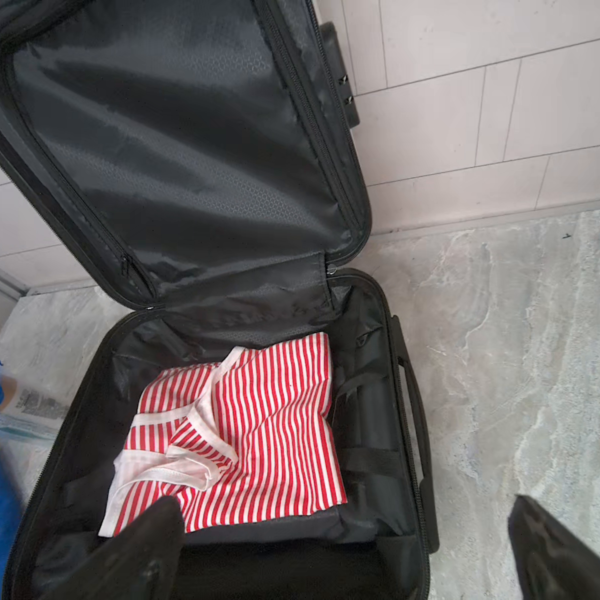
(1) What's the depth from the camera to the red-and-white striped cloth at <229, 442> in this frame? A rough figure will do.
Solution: It's 16 inches away.
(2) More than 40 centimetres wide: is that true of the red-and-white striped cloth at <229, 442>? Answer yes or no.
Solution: no
